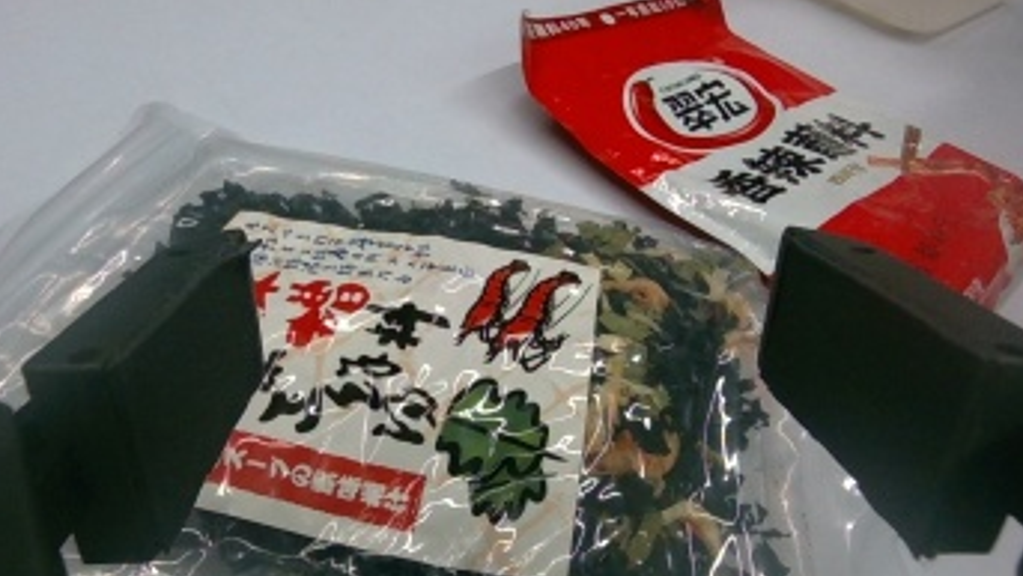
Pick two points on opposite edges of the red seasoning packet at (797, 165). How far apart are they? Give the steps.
Real size ≈ 21.2 cm
Edges: (541, 18), (1003, 285)
Apparent size = sqrt((1003 - 541)^2 + (285 - 18)^2) = 534 px
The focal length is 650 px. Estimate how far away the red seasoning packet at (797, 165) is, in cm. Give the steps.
Distance from the camera = focal length * real size / apparent size = 650 * 21.2 / 534 = 25.8 cm
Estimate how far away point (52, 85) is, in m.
0.281
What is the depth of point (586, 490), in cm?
14.9
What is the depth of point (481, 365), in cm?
17.1
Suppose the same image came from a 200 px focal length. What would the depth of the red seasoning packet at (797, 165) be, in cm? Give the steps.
Distance from the camera = focal length * real size / apparent size = 200 * 21.2 / 534 = 7.9 cm
